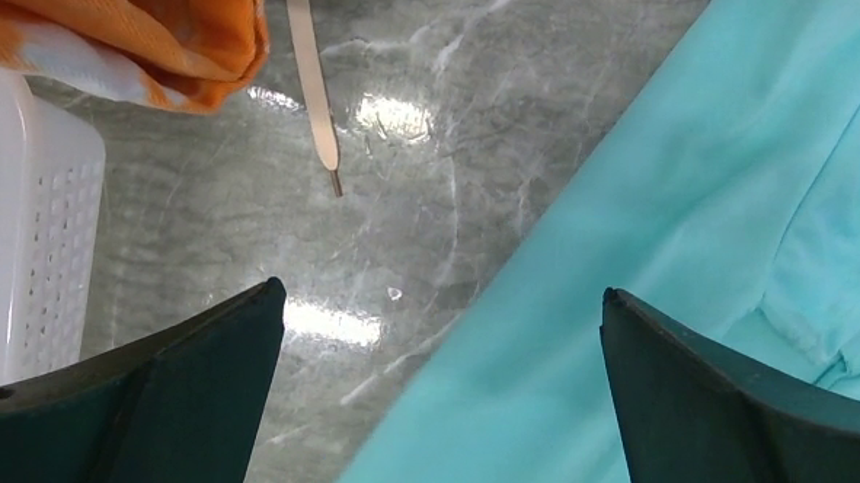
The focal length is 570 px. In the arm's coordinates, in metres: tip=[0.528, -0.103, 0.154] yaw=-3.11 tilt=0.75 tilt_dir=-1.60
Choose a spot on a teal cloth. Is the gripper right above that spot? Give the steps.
Teal cloth: pixel (754, 198)
Spot straight below the gripper: (441, 231)
Error right in the image ≈ 0.152 m
Error up in the image ≈ 0.017 m
Image right, in the arm's axes = (cos(yaw), sin(yaw)) = (cos(-3.11), sin(-3.11)) = (-1.000, -0.032)
Image up, in the arm's axes = (-sin(yaw), cos(yaw)) = (0.032, -1.000)
Move = error right × image right + error up × image up = 0.152 × (-1.000, -0.032) + 0.017 × (0.032, -1.000) = (-0.151, -0.022) m
New position = tip + move = (0.528, -0.103) + (-0.151, -0.022) = (0.377, -0.125) m
Distance to move = √((-0.151)² + (-0.022)²) = 0.153 m
Lined up (within 0.02 m)? 0.153 ≥ 0.02, so no
